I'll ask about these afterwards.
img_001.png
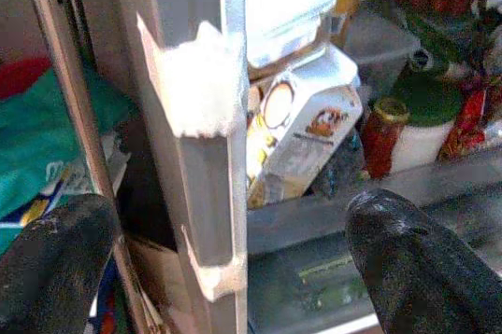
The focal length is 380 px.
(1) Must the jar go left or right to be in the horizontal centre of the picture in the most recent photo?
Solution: left
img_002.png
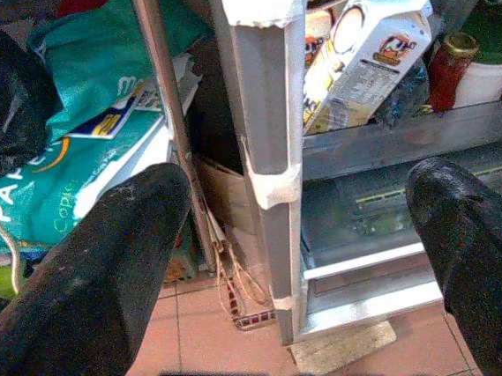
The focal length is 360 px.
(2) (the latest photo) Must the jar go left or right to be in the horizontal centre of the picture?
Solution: left
